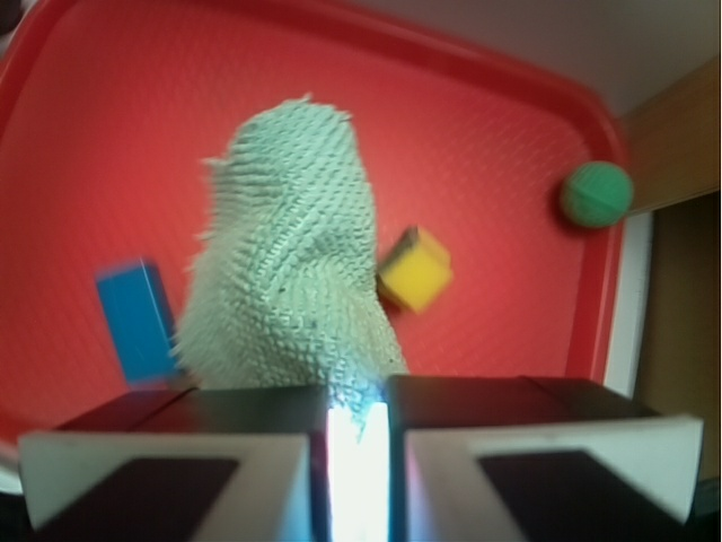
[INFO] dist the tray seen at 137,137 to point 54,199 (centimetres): 7
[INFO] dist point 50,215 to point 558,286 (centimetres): 35
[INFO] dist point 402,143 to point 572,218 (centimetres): 13
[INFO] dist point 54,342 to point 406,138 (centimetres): 26
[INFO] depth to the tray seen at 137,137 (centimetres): 24
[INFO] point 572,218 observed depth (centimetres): 26
